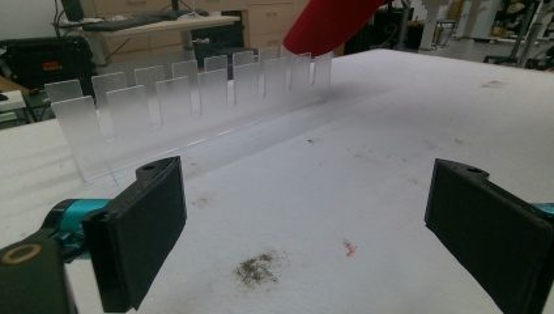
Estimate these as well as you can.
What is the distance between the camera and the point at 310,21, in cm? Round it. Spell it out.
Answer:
Thirty-six centimetres
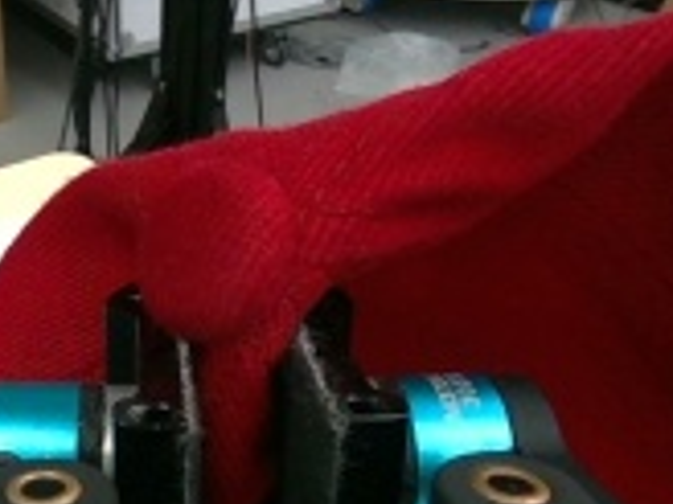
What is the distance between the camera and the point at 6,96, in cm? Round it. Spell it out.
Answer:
Two hundred centimetres
